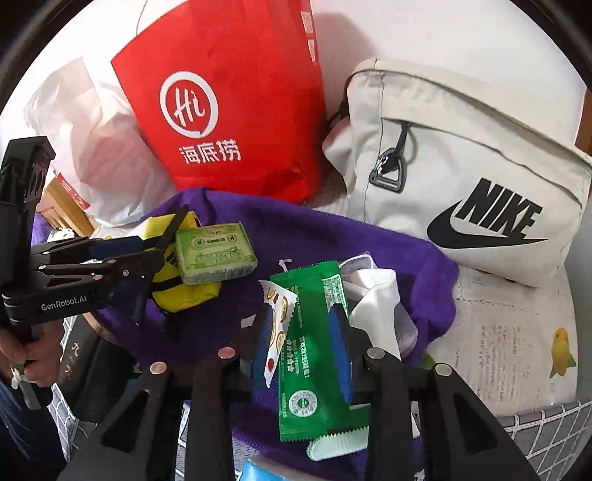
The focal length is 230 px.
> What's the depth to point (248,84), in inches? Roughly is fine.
6 in.
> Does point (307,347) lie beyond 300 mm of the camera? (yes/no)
No.
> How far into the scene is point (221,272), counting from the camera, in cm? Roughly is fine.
20 cm.
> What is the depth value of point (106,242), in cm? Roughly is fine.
16 cm.
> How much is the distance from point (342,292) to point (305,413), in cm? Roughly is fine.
9 cm.
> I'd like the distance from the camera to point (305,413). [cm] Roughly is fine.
10 cm.
